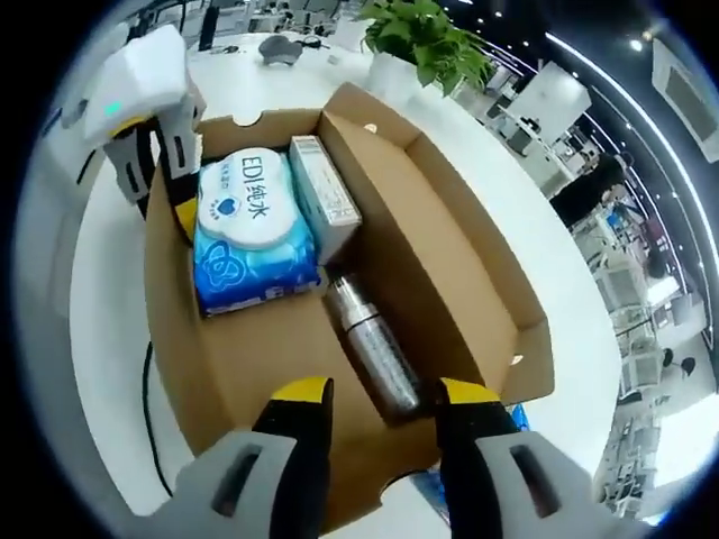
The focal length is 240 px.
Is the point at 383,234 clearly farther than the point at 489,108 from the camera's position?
No

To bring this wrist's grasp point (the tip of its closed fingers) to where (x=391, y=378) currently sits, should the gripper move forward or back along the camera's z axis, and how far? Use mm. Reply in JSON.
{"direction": "forward", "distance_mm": 33}

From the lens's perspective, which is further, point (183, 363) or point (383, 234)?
point (383, 234)

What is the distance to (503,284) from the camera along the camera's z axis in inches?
9.53

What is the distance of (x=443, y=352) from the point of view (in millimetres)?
143

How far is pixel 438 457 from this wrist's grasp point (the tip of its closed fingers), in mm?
56

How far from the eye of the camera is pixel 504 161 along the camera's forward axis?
0.659 m

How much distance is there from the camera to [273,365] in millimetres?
159

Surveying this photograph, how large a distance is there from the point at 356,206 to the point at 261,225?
0.074m

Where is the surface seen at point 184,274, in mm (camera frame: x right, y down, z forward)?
(-158, 0, 145)

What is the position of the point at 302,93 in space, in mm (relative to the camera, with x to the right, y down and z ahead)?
(-158, -377, 368)

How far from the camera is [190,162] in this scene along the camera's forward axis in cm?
12.2

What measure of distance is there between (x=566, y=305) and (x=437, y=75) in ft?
2.085

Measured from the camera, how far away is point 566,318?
0.375 m

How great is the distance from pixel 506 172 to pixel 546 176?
2.417 meters

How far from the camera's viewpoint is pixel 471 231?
0.261 meters

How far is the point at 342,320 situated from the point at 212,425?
12.8cm

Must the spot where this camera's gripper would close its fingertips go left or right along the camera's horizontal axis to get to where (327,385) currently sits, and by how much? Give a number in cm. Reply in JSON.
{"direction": "left", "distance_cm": 3.4}

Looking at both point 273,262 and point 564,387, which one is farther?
point 564,387

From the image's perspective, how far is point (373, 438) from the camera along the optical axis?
0.491ft

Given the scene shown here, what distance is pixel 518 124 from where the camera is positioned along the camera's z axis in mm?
2337

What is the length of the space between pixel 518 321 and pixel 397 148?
260mm

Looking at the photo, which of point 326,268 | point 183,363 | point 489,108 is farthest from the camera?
point 489,108

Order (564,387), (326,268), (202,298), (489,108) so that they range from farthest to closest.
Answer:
(489,108)
(564,387)
(326,268)
(202,298)

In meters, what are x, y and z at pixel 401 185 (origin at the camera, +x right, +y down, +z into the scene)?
(0.020, -0.079, 0.200)

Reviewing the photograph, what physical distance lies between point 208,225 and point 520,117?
538.7 centimetres

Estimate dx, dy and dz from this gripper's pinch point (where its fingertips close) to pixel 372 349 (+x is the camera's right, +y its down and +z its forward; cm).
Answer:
(-1.6, 0.0, 3.9)
